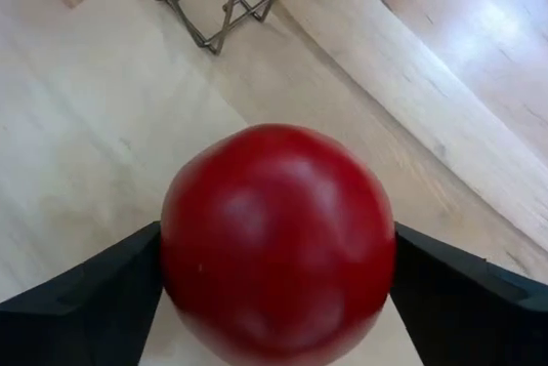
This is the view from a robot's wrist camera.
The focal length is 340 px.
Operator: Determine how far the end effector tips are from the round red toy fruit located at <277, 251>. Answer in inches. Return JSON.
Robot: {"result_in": 1.4}
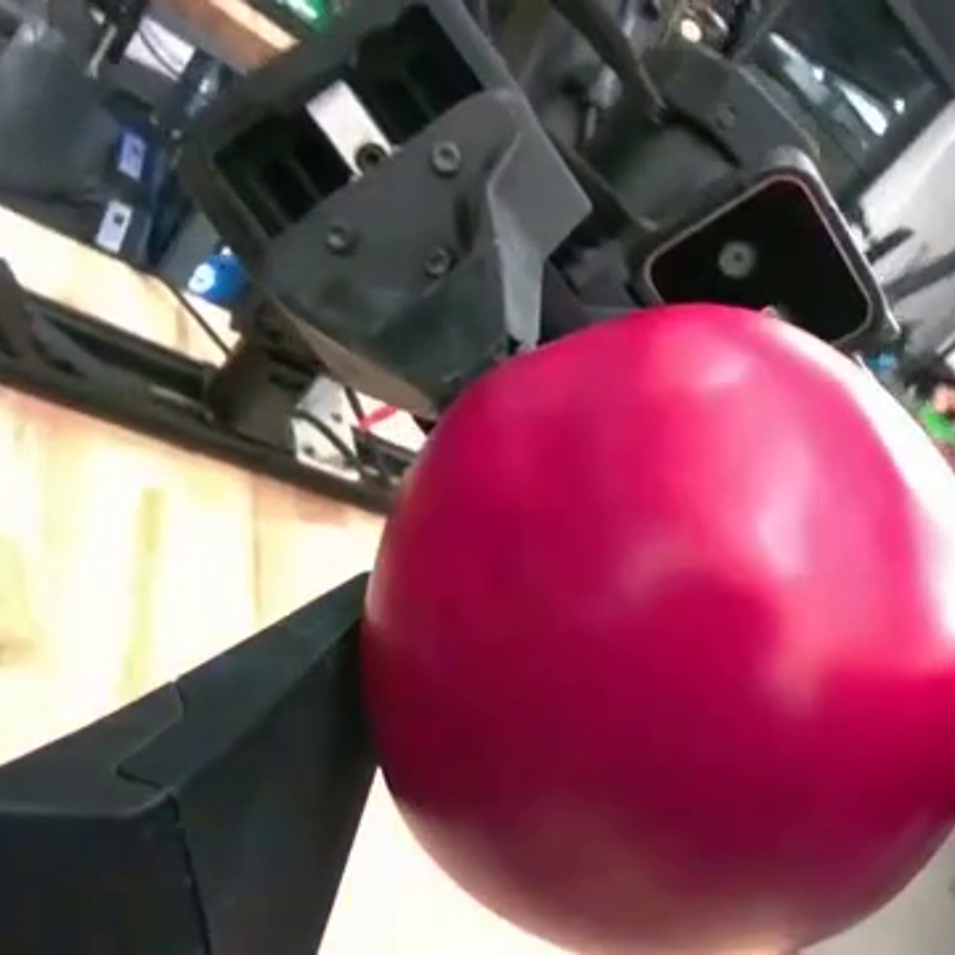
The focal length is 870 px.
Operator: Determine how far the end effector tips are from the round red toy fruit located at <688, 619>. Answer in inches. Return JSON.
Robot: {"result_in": 1.5}
